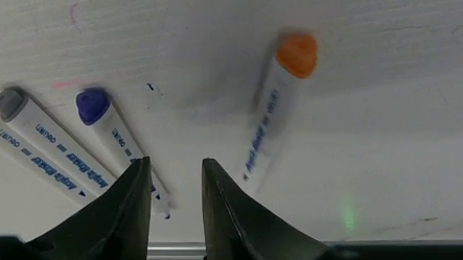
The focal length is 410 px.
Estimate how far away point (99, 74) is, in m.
0.151
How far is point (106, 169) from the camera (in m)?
0.207
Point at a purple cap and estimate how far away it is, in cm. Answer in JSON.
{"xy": [92, 101], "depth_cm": 15.4}
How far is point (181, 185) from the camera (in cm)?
21.3
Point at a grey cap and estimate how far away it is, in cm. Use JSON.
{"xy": [10, 101], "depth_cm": 15.9}
